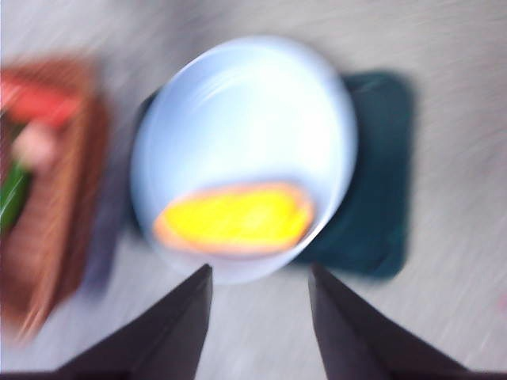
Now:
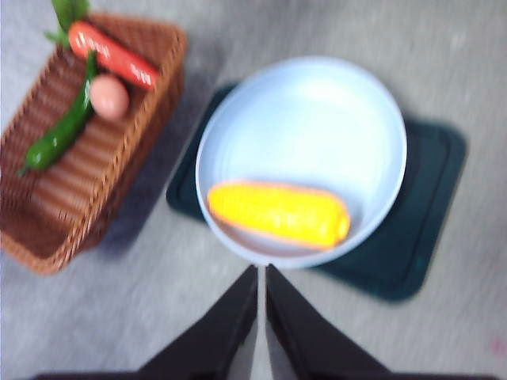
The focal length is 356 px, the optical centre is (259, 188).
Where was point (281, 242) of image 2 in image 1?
[245, 250]
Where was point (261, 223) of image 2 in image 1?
[216, 237]
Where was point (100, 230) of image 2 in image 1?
[69, 284]
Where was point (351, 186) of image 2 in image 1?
[304, 165]
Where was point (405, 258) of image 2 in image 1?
[380, 231]
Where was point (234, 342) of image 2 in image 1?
on the gripper
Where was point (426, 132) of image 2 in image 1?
[368, 82]
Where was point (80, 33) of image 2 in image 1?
out of view
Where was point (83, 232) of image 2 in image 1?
[42, 296]
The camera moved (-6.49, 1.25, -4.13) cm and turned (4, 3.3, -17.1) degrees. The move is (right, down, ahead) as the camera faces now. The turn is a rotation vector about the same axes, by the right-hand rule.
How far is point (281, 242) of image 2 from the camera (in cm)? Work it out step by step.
In image 1: (245, 250)
Lens distortion: small
Corrected for the turn = (245, 250) rotated by (-4, -3.3, 17.1) degrees = (203, 266)
Parallax in x = 203 - 281 = -78 px
Pixels from centre = 203 - 259 = -56 px
Depth = (focal length * move right - pixels from centre * move ahead) / parallax = (356 * (-6.49) - (-56) * (-4.13)) / (-78) = (-2310.44 - 231.28) / (-78) = -2541.72 / (-78) = 32.6 cm
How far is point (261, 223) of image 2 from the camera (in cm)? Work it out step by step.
In image 1: (216, 237)
Lens distortion: small
Corrected for the turn = (216, 237) rotated by (-4, -3.3, 17.1) degrees = (178, 245)
Parallax in x = 178 - 261 = -83 px
Pixels from centre = 178 - 259 = -81 px
Depth = (focal length * move right - pixels from centre * move ahead) / parallax = (356 * (-6.49) - (-81) * (-4.13)) / (-83) = (-2310.44 - 334.53) / (-83) = -2644.97 / (-83) = 31.9 cm
